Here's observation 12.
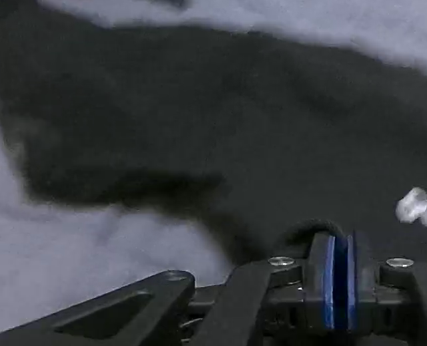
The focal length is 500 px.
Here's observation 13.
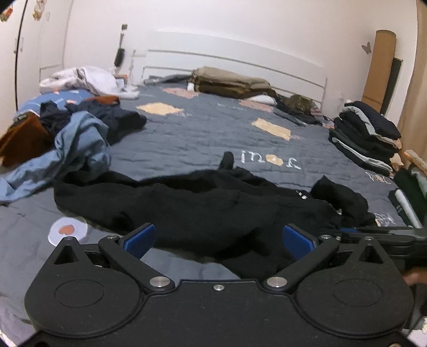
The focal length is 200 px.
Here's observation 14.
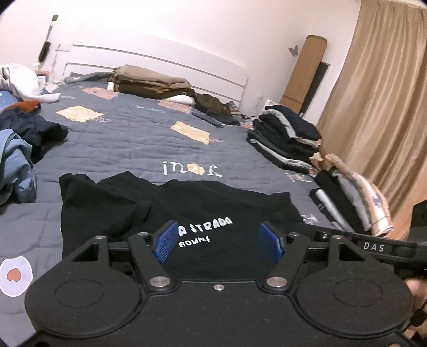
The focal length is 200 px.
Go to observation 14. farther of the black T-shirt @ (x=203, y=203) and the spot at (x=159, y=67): spot at (x=159, y=67)
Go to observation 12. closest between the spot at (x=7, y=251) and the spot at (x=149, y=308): spot at (x=149, y=308)
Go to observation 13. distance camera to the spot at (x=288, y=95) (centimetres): 170.2
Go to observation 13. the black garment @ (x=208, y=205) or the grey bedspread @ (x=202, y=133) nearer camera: black garment
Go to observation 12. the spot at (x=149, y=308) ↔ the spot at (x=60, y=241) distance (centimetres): 15.8
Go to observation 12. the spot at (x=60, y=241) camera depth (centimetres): 23.6
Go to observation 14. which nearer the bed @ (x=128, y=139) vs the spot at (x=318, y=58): bed @ (x=128, y=139)
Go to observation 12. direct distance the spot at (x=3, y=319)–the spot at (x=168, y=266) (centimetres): 9.2
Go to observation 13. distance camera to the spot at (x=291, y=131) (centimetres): 97.4
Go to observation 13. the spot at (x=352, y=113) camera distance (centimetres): 84.1
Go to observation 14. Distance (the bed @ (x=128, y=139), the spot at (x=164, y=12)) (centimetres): 148.4
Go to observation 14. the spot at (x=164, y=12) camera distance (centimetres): 127.6
